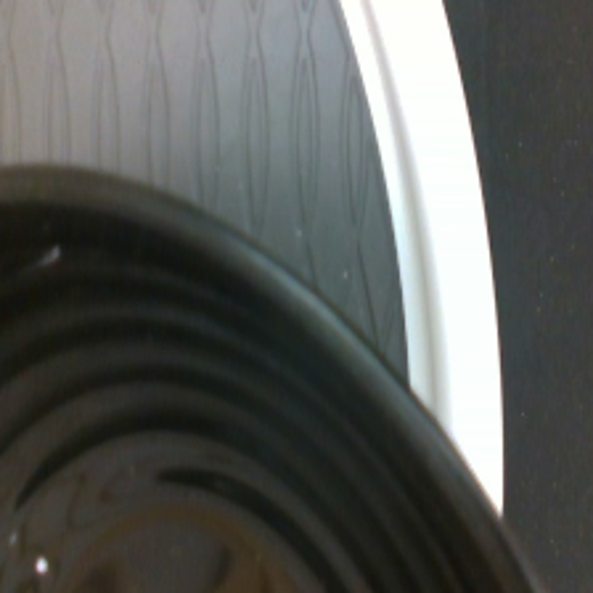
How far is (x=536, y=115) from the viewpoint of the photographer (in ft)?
0.436

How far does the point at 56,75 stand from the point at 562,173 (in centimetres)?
10.3

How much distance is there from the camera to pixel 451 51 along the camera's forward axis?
128mm

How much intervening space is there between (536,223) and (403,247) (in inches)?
1.07

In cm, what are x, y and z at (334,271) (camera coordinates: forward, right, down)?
(13.4, 0.6, -0.4)

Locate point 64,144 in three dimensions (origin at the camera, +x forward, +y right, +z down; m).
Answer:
(0.133, -0.049, -0.021)

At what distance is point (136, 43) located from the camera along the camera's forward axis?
132 millimetres

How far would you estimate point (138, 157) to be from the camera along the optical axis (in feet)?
0.437

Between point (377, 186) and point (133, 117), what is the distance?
50mm

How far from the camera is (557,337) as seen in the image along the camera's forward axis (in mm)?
135

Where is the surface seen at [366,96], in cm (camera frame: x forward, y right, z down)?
(13.2, 1.2, -2.7)

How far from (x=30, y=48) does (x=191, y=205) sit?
3.8cm

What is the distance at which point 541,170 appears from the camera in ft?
0.437

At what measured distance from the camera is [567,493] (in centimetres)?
13.6

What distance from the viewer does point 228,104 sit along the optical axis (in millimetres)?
133

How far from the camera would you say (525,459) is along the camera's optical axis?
0.445 feet

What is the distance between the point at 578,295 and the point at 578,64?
31mm

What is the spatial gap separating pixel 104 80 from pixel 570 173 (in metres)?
0.095
